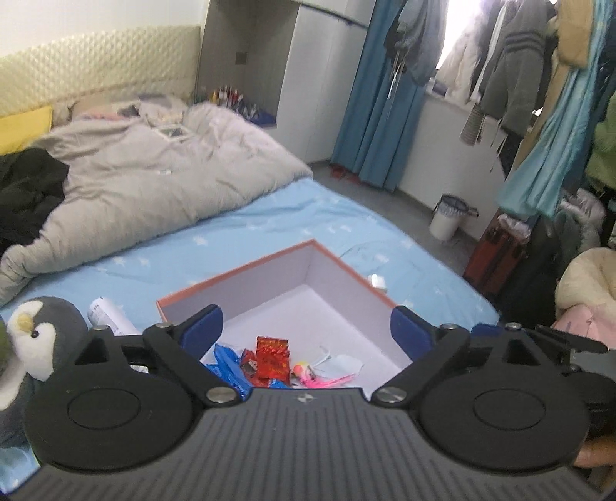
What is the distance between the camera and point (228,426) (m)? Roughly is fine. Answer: I'd say 0.05 meters.
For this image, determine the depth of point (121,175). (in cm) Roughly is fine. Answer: Somewhere near 64 centimeters.
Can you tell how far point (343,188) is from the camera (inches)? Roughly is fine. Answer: Its depth is about 90 inches.
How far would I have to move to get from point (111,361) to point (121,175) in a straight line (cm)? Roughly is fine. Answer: 75 centimeters
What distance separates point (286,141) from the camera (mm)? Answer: Depth: 2005 millimeters.
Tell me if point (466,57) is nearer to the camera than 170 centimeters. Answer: Yes
